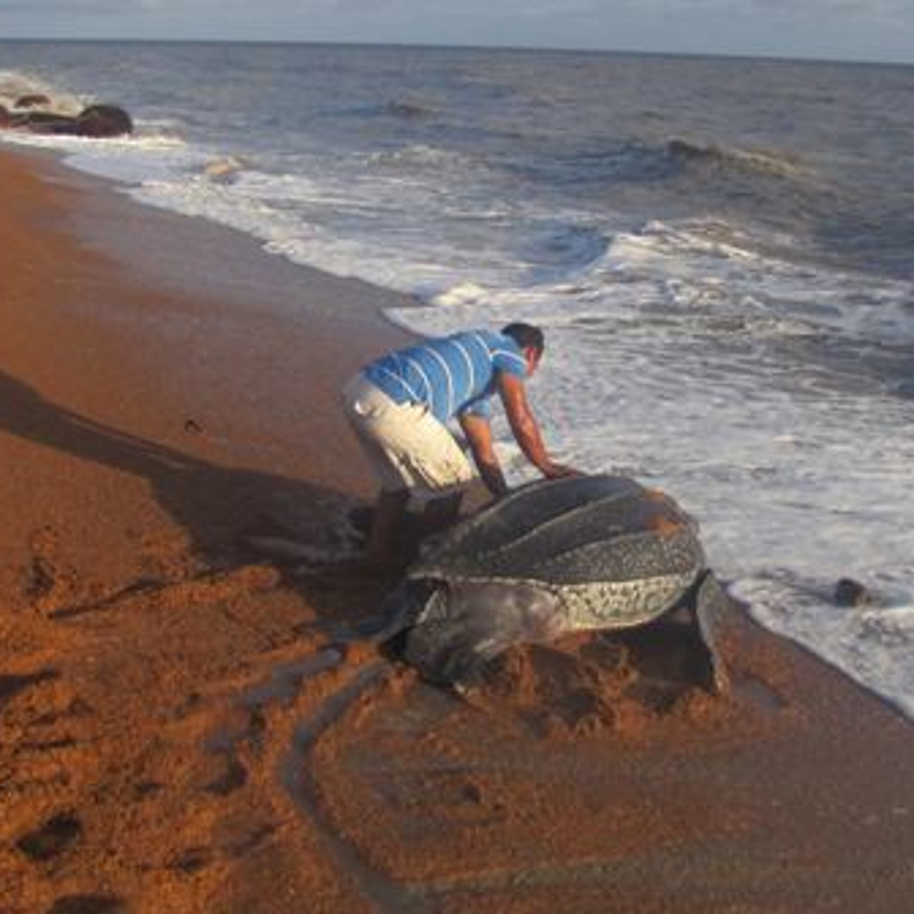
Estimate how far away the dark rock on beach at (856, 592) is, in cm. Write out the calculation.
Edge pixels: (832, 592), (874, 592)
True span ~ 15.8 cm
Span in the image = 874 - 832 = 42 px
Focal length ~ 1290 px
Depth = focal length * true span / span in the image = 1290 * 15.8 / 42 = 485.3 cm
